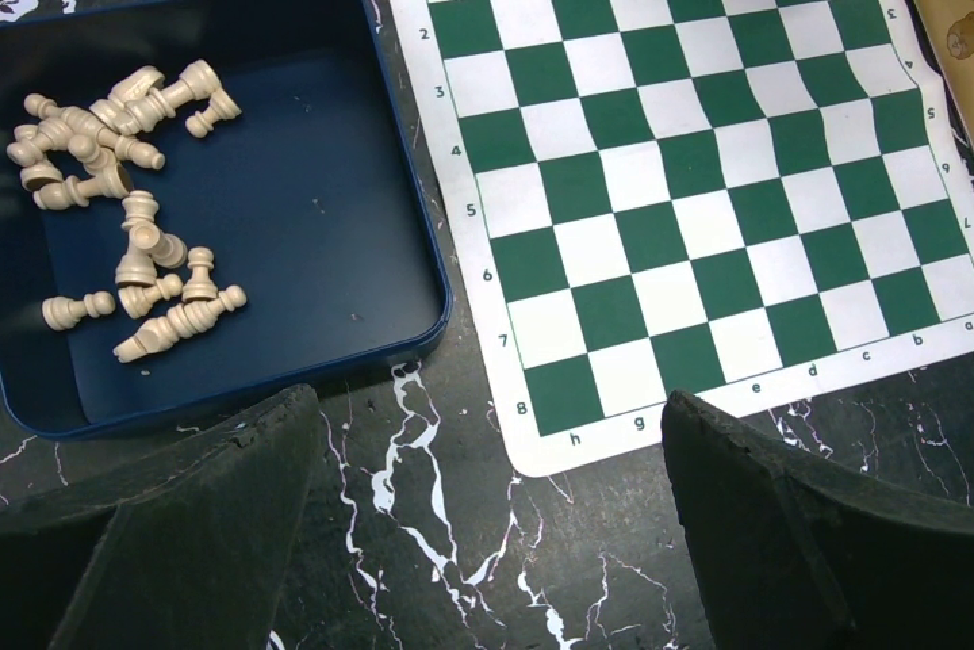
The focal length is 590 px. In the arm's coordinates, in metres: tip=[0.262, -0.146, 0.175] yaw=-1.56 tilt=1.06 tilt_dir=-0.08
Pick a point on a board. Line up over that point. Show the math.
Board: pixel (693, 202)
Where the gripper would land: (448, 419)
Offset right in the picture ≈ 0.141 m
Offset up in the picture ≈ 0.126 m
Picture right, in the arm's axes = (cos(yaw), sin(yaw)) = (cos(-1.56), sin(-1.56)) = (0.011, -1.000)
Picture up, in the arm's axes = (-sin(yaw), cos(yaw)) = (1.000, 0.011)
Move = offset right × picture right + offset up × picture up = 0.141 × (0.011, -1.000) + 0.126 × (1.000, 0.011) = (0.128, -0.140) m
Goal = tip + move = (0.262, -0.146) + (0.128, -0.140) = (0.390, -0.286) m
Distance to move = √(0.128² + (-0.140)²) = 0.190 m
Lined up already (within 0.02 m)? 0.190 ≥ 0.02, so no
